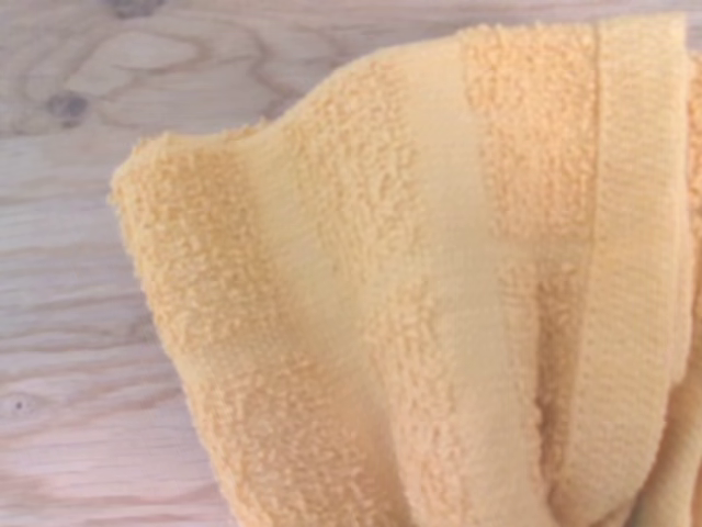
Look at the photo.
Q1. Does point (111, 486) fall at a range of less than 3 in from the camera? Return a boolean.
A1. False

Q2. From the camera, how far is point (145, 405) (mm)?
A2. 172 mm.

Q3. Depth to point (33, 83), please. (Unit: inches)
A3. 7 in.

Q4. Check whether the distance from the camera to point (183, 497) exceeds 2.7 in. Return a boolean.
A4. True

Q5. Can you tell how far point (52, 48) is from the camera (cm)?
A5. 19 cm.

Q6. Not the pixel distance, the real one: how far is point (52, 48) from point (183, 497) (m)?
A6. 0.13 m.

